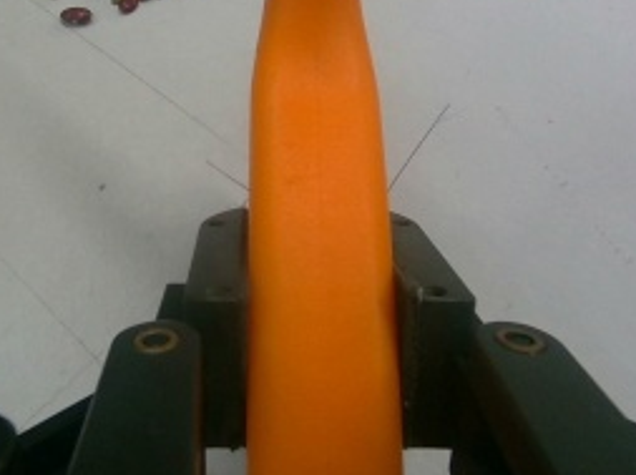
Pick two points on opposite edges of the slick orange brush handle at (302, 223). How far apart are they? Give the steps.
Actual size ≈ 2.2 cm
Opposite edges: (249, 225), (387, 222)
Size in the image = √((387 - 249)² + (225 - 222)²) = 138 px
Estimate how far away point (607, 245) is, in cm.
19.5
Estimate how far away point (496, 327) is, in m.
0.07
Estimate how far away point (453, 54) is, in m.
0.24
